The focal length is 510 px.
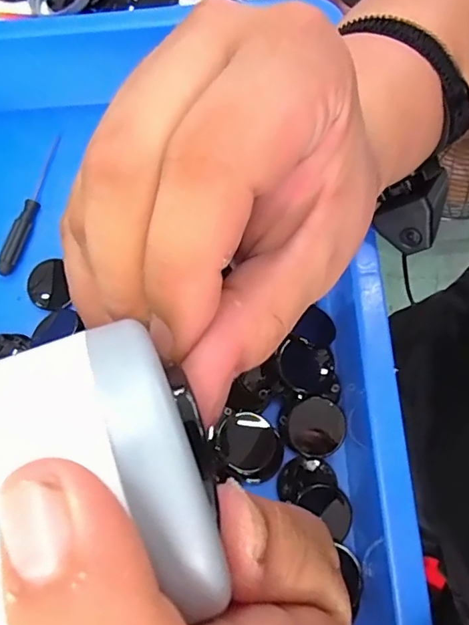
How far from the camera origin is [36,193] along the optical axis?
0.402 metres

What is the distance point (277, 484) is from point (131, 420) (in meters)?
0.267

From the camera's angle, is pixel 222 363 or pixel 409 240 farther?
pixel 409 240

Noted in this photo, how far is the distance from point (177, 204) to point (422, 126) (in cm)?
18.9

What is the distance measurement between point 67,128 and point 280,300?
1.170 feet

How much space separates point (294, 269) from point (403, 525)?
0.192m

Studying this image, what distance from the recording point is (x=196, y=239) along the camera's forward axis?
0.343 feet

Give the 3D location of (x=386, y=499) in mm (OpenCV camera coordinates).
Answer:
(80, 96, 270)

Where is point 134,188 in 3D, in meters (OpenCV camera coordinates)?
(-0.021, -0.027, 0.109)

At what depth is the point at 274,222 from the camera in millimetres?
140

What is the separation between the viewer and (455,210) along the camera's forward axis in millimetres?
1017

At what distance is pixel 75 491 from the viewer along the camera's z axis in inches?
2.67

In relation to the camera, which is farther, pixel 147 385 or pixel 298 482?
pixel 298 482

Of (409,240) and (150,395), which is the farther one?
(409,240)

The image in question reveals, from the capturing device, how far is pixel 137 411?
0.273ft

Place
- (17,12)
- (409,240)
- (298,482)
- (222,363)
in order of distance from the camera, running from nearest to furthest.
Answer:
1. (222,363)
2. (409,240)
3. (298,482)
4. (17,12)

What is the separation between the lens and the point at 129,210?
110 mm

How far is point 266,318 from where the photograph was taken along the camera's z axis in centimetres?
12.2

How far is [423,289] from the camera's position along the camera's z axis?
1117mm

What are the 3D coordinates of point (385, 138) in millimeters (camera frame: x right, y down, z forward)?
(77, -88, 247)

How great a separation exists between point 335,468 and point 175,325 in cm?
25.4

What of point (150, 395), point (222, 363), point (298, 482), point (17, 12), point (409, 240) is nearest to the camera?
point (150, 395)
